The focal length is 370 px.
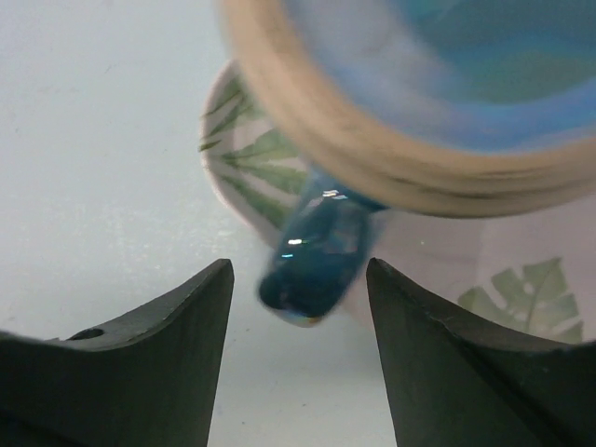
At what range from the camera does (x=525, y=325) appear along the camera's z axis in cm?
17.1

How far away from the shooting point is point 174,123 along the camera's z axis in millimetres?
171

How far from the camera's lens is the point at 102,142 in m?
0.175

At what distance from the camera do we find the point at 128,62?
168mm

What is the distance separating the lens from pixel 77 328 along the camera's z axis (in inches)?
7.65

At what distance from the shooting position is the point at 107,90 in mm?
171

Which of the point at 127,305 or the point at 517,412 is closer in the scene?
the point at 517,412

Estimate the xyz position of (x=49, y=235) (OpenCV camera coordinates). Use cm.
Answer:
(-13.0, 0.5, 18.6)

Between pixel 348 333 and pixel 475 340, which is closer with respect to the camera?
pixel 475 340

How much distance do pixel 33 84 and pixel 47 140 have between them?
0.026 m

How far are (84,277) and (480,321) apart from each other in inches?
7.38

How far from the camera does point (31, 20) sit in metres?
0.168

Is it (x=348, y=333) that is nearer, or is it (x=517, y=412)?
(x=517, y=412)

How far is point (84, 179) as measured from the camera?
0.179 metres

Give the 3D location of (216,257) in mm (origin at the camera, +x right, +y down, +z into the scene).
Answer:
(-43, 16, 181)

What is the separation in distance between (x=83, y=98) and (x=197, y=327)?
0.137 metres

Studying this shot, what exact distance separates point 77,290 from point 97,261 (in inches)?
0.81
